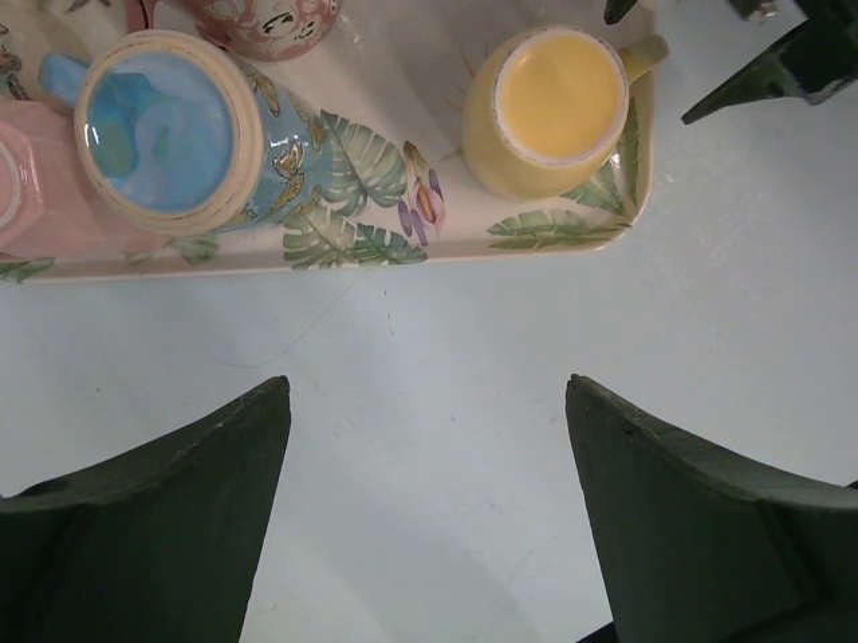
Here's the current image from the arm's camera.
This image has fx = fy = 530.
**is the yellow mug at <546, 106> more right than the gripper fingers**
Yes.

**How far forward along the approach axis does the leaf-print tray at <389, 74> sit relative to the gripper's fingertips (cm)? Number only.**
23.3

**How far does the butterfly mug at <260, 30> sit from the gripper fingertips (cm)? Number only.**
22.1

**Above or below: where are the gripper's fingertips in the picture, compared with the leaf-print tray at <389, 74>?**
Below.

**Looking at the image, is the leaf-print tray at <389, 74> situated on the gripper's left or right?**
left

